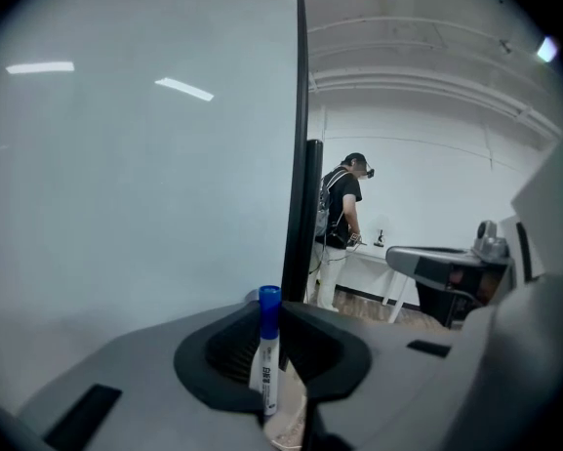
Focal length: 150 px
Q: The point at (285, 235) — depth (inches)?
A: 5.8 in
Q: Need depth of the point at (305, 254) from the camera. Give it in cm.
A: 16.1 cm
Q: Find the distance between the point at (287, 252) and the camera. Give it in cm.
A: 15.3 cm
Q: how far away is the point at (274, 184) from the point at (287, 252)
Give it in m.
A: 0.071 m
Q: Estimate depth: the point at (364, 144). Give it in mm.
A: 1813 mm
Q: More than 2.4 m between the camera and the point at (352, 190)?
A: no
